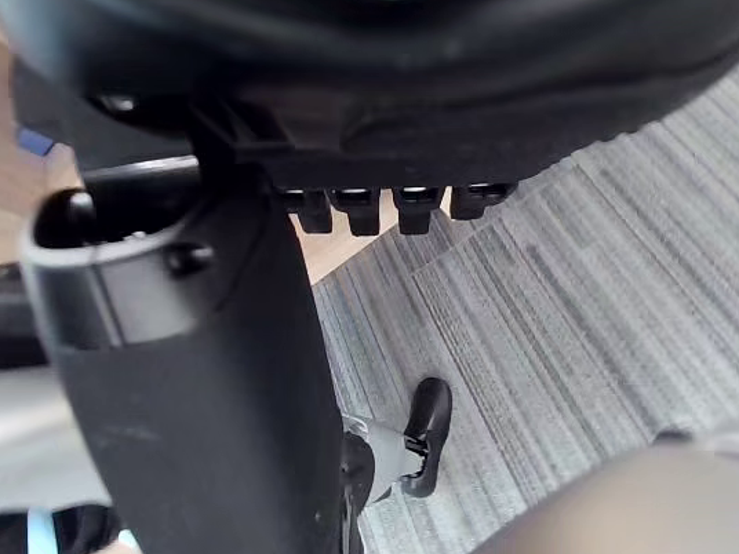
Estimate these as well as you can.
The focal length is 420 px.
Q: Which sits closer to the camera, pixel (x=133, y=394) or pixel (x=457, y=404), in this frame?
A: Pixel (x=133, y=394) is nearer.
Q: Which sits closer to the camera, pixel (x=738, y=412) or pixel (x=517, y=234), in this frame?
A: Pixel (x=738, y=412) is nearer.
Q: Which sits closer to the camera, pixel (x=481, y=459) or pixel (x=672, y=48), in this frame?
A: Pixel (x=672, y=48) is nearer.
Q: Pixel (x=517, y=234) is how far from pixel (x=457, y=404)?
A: About 0.296 metres.
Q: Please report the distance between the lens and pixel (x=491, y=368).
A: 0.649 metres, roughly.
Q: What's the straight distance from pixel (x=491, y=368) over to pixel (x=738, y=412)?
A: About 0.298 metres, straight-line.
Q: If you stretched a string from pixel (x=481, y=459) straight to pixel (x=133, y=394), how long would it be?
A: roughly 0.658 metres
